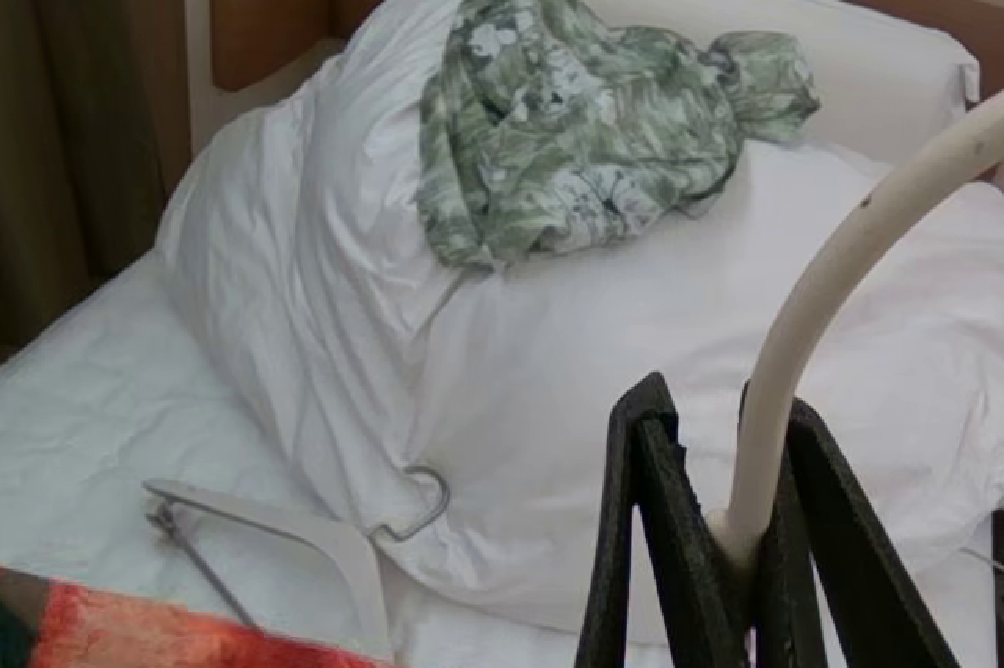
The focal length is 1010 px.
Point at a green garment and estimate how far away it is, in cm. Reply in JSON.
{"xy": [595, 116], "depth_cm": 98.1}
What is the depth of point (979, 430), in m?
1.088
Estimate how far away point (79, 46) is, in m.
1.782
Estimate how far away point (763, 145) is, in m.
1.058
